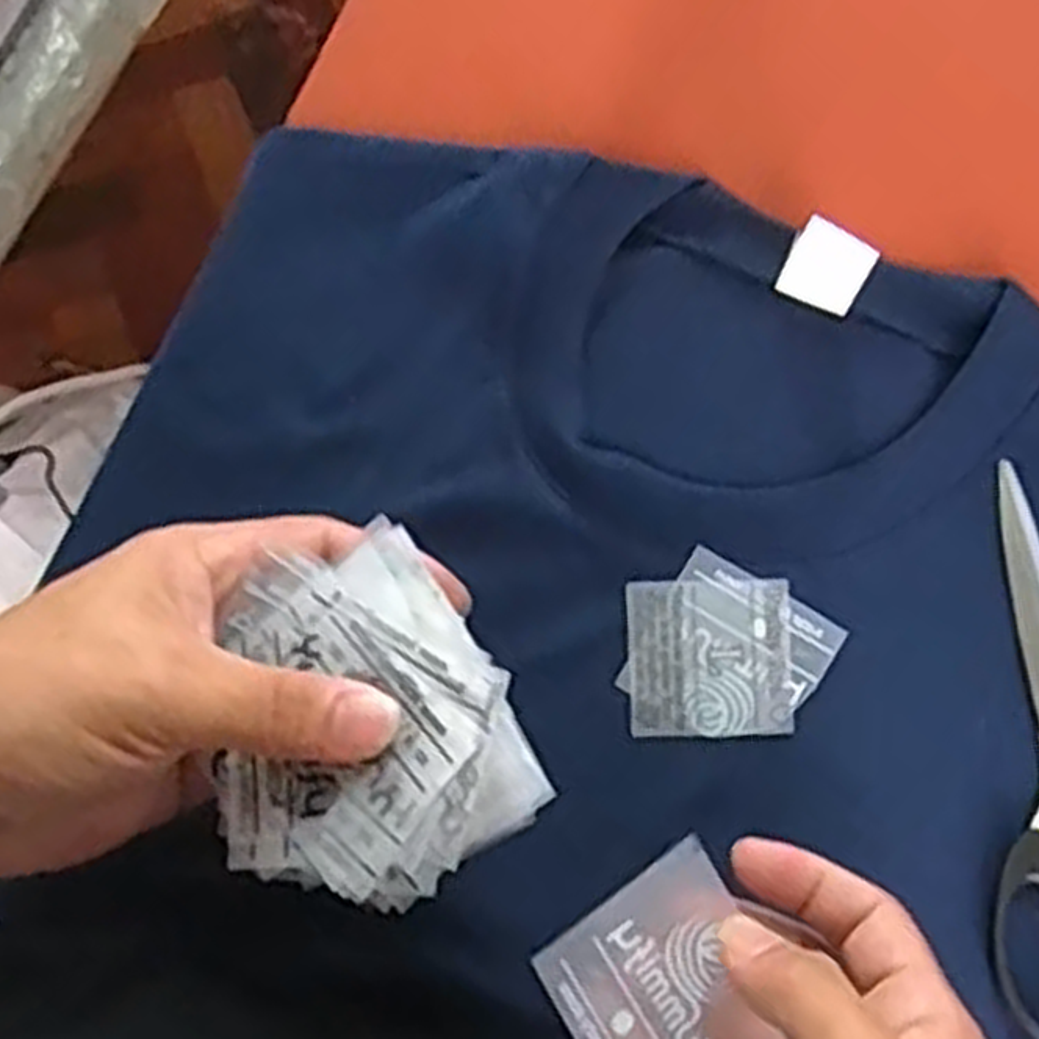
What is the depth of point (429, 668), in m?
0.307
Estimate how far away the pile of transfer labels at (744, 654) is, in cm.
39.8
